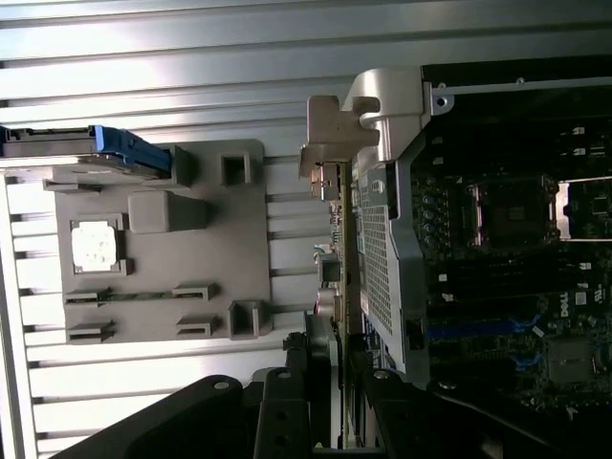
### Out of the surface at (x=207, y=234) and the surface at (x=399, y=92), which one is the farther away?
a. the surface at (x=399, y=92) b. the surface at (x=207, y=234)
b. the surface at (x=207, y=234)

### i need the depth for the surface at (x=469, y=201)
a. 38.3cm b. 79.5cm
a. 38.3cm

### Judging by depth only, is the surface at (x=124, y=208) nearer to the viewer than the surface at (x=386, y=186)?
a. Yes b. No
b. No

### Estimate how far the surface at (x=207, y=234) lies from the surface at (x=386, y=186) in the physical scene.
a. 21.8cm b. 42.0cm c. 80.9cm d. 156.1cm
a. 21.8cm

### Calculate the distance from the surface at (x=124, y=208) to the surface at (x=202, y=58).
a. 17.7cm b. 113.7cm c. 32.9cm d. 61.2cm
a. 17.7cm

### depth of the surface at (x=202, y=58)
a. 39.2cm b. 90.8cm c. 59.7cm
a. 39.2cm

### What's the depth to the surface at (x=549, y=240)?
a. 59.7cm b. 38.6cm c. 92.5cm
b. 38.6cm

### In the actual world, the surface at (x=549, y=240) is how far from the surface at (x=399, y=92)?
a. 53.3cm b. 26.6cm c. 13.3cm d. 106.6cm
b. 26.6cm

